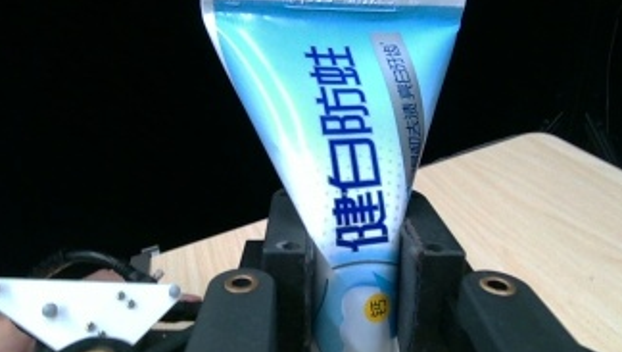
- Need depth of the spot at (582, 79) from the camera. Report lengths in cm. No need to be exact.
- 122 centimetres
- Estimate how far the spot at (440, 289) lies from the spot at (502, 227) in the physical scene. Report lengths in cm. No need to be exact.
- 37 centimetres
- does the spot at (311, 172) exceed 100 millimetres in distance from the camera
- Nope
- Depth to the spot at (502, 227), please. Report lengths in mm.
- 402 millimetres
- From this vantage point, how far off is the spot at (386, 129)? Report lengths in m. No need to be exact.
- 0.09 metres
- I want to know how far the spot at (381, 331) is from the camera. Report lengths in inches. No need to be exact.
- 3 inches
